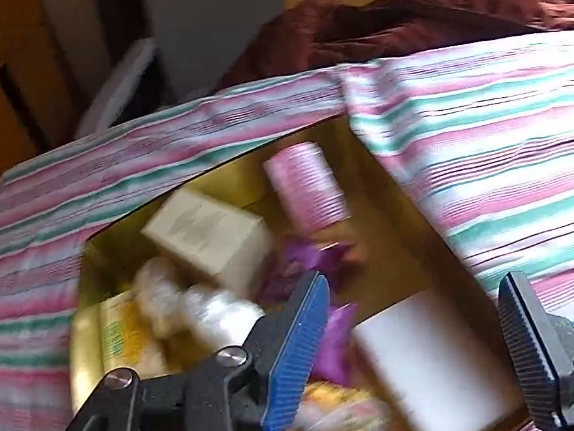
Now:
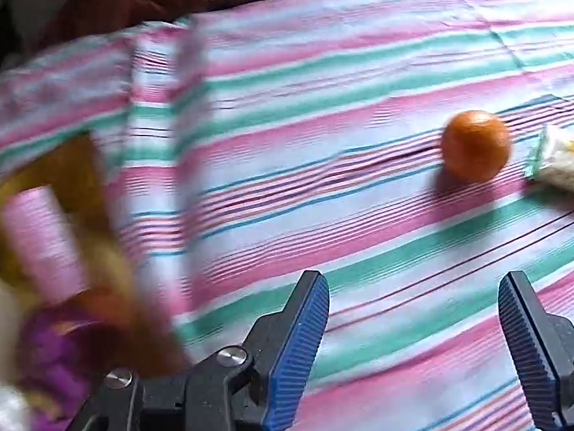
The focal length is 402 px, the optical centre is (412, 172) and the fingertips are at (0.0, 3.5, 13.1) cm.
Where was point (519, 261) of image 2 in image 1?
out of view
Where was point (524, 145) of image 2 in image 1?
out of view
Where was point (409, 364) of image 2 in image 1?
out of view
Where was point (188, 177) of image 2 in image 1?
[411, 159]
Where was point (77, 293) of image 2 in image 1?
[341, 217]
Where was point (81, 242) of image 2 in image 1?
[341, 186]
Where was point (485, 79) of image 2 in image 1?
out of view
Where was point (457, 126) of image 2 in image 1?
out of view
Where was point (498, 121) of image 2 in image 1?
out of view
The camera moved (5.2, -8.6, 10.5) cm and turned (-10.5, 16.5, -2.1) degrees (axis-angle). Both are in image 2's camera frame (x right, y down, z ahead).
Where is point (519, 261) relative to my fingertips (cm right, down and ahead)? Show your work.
Match in image 1: out of view, so can't triangulate
Depth: about 24.9 cm
Right of the camera: about 6.9 cm
Down from the camera: about 5.8 cm
From the fingertips = (right, down, depth) - fingertips = (6.9, 5.8, 24.9) - (0.0, 3.5, 13.1) = (6.9, 2.3, 11.8) cm
Would the fingertips close on that exact spot? no
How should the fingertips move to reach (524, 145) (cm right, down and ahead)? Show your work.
Match in image 1: out of view, so can't triangulate
Depth: about 31.3 cm
Right of the camera: about 9.0 cm
Down from the camera: about -2.1 cm
From the fingertips = (right, down, depth) - fingertips = (9.0, -2.1, 31.3) - (0.0, 3.5, 13.1) = (9.0, -5.6, 18.2) cm
Would the fingertips close on that exact spot? no
